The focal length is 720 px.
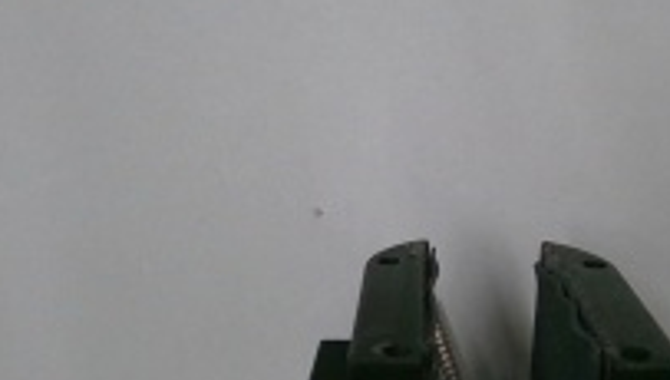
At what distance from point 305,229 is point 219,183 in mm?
20

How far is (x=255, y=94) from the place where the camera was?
0.15m

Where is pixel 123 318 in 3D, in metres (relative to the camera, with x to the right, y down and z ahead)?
(-0.040, 0.025, 0.139)

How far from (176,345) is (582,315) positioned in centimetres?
8.3

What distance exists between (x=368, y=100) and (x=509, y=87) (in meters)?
0.03

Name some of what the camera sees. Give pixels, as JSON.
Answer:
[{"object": "small silver screw", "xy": [450, 361]}]

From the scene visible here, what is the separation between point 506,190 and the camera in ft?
0.43

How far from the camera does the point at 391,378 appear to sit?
72mm

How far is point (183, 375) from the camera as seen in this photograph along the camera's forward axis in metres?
0.13

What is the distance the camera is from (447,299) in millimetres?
126

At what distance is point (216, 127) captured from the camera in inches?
5.80

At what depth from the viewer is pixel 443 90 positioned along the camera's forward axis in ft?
0.46

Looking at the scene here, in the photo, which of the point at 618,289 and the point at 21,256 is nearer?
the point at 618,289

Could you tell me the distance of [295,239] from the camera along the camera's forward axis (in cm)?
13.6

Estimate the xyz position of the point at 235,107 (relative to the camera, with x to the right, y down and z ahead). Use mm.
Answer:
(-19, -16, 148)

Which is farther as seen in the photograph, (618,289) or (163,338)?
(163,338)
